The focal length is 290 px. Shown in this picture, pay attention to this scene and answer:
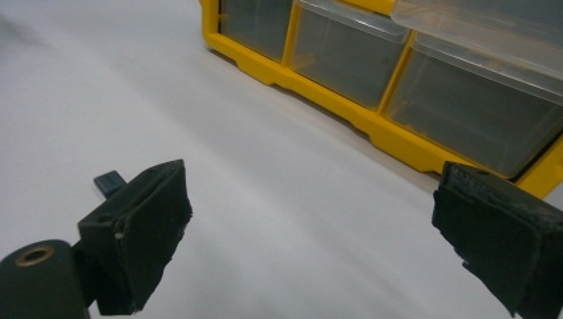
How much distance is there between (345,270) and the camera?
16.9cm

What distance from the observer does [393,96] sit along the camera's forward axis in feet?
0.85

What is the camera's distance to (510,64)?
0.19 metres

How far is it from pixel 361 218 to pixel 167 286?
130 millimetres

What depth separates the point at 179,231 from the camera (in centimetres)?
8.6

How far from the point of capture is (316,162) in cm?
24.3

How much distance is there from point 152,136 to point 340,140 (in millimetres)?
167

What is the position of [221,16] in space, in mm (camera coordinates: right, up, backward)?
(-75, 180, -363)

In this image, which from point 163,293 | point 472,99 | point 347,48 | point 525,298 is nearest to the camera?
point 525,298

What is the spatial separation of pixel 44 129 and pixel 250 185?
0.16 metres

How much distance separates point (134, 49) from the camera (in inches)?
13.91

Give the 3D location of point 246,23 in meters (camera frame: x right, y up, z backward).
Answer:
(-0.041, 0.160, -0.339)

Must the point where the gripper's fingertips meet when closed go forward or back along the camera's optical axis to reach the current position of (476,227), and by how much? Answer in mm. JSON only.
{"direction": "back", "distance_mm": 35}

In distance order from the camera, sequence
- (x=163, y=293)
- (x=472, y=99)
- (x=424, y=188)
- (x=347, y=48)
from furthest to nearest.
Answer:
(x=347, y=48), (x=424, y=188), (x=472, y=99), (x=163, y=293)

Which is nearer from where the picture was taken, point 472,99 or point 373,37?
point 472,99

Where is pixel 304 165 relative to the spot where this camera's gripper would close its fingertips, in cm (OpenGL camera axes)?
(1.1, 0.1, -12.5)

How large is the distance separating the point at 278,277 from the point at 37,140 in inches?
7.78

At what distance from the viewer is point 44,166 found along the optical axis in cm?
19.0

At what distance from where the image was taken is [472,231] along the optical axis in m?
0.08

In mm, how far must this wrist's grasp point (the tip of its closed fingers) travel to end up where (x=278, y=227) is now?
82

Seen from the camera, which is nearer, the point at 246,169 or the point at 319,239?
the point at 319,239

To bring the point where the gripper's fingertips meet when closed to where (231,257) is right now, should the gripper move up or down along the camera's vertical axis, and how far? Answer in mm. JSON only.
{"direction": "down", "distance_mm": 49}

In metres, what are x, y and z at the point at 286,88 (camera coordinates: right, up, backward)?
(0.006, 0.083, -0.341)

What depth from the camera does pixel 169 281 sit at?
0.15m

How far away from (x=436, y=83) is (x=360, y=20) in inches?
3.18

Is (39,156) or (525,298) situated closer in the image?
(525,298)
